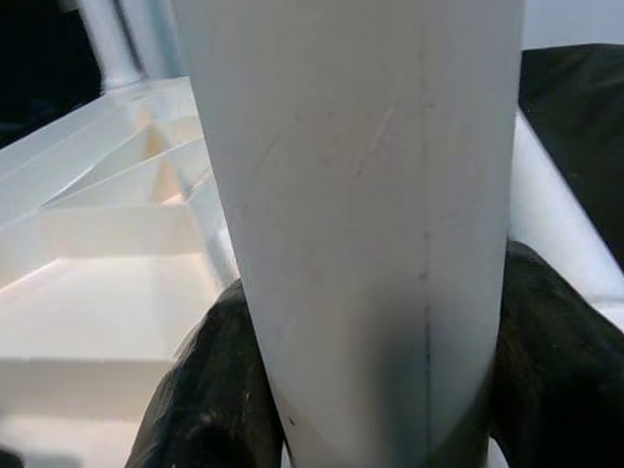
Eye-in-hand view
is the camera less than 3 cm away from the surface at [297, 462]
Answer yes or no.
No.
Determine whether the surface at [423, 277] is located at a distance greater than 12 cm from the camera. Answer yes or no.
No.
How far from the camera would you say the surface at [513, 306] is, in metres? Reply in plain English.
The distance from the camera to the surface at [513, 306] is 0.065 m.
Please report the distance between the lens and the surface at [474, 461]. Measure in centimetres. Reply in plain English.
The z-distance from the camera to the surface at [474, 461] is 7.0 cm.
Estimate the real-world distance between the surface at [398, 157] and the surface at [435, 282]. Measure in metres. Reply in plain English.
Measured in 3D, the distance from the surface at [398, 157] to the surface at [435, 282] is 0.015 m.
